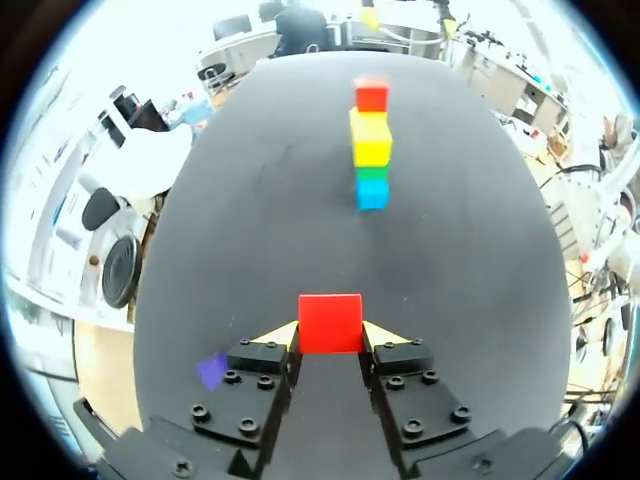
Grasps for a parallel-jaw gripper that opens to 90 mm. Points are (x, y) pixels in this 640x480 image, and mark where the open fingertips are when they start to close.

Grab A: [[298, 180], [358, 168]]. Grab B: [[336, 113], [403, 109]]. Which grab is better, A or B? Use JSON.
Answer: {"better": "B", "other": "finger_hits_object"}

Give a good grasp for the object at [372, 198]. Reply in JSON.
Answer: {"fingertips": [[347, 113], [395, 110]]}

